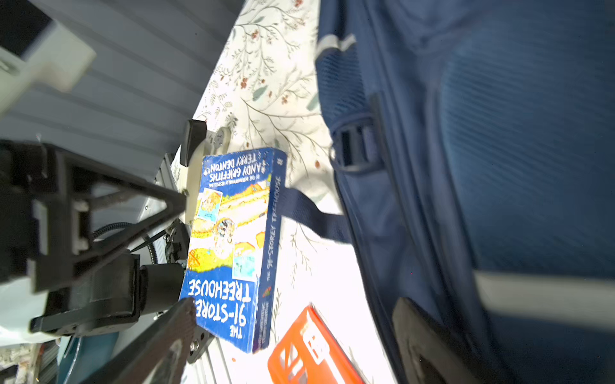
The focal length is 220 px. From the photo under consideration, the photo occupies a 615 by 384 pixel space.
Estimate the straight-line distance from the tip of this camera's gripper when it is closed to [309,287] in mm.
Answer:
115

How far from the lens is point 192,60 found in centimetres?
42.6

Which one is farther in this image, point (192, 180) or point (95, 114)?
point (95, 114)

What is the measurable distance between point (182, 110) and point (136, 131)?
0.320 feet

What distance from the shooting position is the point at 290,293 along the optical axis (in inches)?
8.50

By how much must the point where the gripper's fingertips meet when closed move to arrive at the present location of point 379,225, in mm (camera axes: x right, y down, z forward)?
(51, -28, 36)

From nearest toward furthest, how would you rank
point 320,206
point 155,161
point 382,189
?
point 382,189 → point 320,206 → point 155,161

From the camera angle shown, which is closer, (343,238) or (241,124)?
(343,238)

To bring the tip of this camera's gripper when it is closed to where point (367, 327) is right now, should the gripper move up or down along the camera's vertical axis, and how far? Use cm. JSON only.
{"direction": "down", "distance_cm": 5.0}

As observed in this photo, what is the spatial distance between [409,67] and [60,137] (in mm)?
543

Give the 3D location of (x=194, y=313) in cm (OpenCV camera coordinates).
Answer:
(-4.6, 5.3, 9.6)

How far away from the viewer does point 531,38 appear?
3.21 inches

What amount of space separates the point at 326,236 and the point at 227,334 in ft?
0.498

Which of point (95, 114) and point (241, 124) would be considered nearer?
point (241, 124)

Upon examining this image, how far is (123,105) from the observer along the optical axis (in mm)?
402

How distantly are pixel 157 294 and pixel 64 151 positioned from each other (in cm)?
24.4

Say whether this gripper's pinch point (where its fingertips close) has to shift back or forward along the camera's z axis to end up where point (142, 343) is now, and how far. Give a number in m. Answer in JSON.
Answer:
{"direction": "back", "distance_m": 0.026}

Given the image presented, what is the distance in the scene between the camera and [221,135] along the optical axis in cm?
33.9

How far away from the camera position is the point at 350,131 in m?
0.145

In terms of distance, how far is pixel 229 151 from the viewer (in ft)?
1.090

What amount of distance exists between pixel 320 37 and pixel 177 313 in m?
0.198

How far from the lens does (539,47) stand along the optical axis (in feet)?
0.262

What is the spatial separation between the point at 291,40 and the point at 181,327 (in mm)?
305

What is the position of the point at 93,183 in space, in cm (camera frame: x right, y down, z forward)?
(-11.7, -0.2, 12.4)

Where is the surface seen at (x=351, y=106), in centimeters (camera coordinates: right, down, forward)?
(3.7, -5.2, 14.9)

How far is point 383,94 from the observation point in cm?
12.4

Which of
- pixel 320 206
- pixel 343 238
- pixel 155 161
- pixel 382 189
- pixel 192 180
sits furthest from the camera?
pixel 155 161
